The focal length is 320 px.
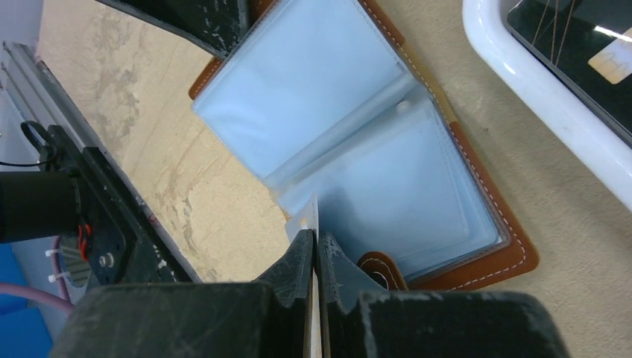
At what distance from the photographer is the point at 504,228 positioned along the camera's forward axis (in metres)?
0.114

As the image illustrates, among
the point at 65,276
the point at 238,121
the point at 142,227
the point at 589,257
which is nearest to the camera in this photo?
the point at 589,257

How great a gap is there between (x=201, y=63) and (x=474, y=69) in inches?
6.90

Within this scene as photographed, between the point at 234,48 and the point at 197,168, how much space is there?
111mm

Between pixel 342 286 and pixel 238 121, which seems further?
pixel 238 121

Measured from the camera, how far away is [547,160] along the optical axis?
11.6 cm

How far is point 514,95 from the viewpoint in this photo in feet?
0.394

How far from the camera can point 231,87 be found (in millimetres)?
151

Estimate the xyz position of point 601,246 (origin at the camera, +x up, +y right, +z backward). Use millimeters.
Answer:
(-21, 95, -108)

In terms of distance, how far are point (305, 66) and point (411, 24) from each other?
50 millimetres

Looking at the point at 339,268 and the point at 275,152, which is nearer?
the point at 339,268

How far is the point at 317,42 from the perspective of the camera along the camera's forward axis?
0.133 metres

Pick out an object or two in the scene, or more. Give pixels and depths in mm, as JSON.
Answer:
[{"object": "pockets", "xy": [358, 149], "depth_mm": 142}, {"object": "thin white credit card", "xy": [309, 216], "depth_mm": 153}]

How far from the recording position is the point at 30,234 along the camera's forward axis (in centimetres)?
28.3

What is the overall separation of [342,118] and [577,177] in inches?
3.52

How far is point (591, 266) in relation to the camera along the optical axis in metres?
0.110

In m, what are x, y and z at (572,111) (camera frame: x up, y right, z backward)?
(0.018, 0.061, -0.078)

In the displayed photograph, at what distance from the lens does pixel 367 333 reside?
1.21 inches
